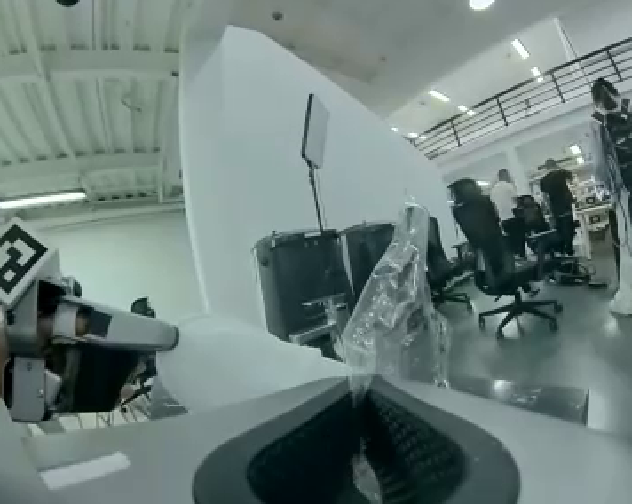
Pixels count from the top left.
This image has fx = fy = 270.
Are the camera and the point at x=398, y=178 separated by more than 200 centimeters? Yes.
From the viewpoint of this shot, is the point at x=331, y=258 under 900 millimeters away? No.
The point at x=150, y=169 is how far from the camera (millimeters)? Somewhere near 3262 millimeters.
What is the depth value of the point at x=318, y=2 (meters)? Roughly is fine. Looks like 4.00 meters.
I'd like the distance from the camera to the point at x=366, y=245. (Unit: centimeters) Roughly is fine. Around 215 centimeters.
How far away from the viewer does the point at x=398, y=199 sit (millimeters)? Looks like 3249 millimeters.
